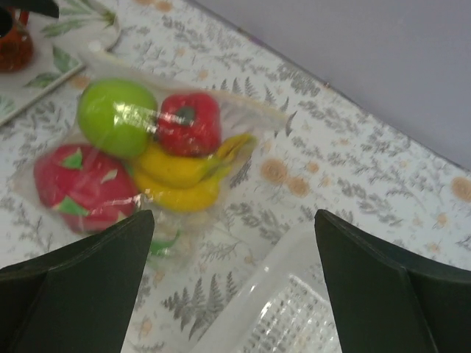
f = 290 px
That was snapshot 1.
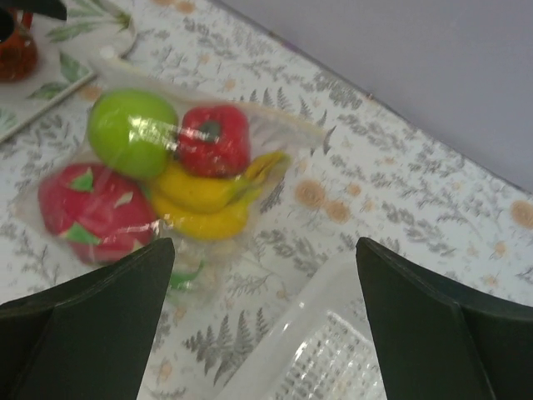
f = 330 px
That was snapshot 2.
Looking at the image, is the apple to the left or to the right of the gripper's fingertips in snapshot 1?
Left

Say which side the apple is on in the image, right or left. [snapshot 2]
Left

